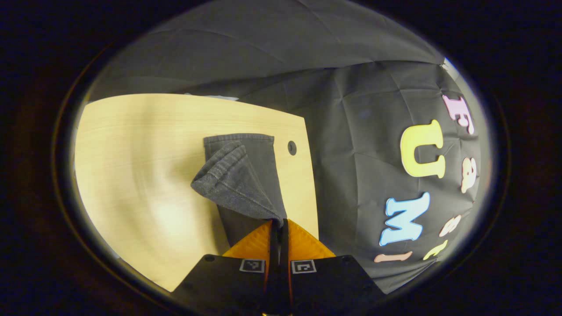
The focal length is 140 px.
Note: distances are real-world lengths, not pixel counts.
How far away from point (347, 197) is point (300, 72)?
1143 millimetres

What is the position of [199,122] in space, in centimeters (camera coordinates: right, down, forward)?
(-19.3, -10.3, 28.3)

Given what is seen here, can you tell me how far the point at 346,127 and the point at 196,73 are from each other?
3.528 ft

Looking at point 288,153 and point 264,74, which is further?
point 264,74

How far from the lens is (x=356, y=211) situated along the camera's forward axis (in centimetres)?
76.7

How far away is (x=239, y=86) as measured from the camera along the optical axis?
102.7 cm

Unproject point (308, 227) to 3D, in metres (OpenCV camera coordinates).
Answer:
(0.156, 0.423, 0.687)

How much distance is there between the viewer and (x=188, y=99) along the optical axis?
25.4 cm

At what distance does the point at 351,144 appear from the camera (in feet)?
2.640

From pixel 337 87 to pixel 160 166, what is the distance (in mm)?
1112

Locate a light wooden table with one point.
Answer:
(145, 153)

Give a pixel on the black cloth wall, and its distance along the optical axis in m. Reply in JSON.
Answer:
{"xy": [364, 145], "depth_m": 0.756}

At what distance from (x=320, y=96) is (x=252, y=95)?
71.4 cm

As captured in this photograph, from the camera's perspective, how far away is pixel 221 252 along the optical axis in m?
0.266

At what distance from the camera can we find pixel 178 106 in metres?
0.233

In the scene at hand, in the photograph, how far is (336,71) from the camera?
837mm

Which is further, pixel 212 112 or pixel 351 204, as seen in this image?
pixel 351 204

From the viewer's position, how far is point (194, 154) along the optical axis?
27.0 centimetres

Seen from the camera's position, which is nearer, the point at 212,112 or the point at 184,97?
the point at 184,97
